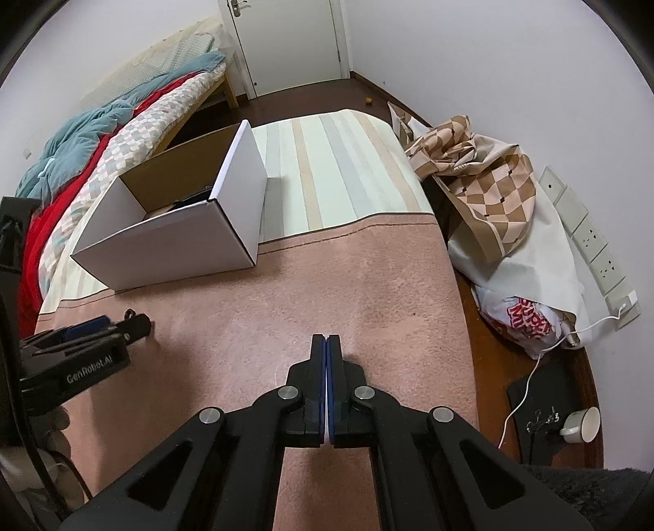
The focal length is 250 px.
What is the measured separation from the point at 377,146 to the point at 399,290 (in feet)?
0.578

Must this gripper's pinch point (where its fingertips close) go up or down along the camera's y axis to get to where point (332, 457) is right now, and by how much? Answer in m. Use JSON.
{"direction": "down", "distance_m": 0.062}

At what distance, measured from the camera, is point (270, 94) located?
5.788ft

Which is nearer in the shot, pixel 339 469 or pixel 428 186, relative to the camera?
pixel 339 469

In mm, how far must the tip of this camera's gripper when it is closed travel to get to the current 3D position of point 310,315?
35

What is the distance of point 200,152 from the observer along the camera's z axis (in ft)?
0.685

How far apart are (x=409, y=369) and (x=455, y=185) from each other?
2.050 ft

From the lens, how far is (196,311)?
0.174m

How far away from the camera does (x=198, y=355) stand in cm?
15.5

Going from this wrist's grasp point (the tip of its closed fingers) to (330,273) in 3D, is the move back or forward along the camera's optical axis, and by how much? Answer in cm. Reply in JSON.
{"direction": "forward", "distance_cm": 4.6}

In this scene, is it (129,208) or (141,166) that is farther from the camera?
(129,208)

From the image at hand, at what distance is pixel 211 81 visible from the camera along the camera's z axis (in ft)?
3.408

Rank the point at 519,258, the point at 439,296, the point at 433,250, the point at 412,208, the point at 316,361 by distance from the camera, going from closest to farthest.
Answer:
the point at 316,361 < the point at 439,296 < the point at 433,250 < the point at 412,208 < the point at 519,258

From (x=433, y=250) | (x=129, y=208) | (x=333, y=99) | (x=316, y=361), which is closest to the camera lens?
(x=316, y=361)

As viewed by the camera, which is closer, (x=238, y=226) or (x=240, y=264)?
(x=238, y=226)

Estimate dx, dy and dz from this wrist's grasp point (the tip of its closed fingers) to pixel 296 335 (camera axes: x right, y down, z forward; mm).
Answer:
(-20, 0, 25)

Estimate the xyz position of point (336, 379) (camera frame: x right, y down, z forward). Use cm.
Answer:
(0.4, 3.5, 8.2)

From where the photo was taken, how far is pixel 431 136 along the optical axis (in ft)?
1.696

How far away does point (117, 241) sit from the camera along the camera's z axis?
0.460 ft

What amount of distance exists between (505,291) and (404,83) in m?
1.218

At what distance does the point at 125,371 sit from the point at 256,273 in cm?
14.8

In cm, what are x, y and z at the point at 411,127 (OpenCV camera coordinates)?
(28.1, -48.9, 68.5)

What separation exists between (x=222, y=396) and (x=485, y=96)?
0.967 meters

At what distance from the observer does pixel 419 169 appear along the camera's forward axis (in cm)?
49.7

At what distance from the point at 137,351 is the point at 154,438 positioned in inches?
2.98

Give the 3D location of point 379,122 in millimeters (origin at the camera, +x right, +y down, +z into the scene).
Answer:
(68, -195, 269)

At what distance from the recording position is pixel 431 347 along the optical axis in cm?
13.8
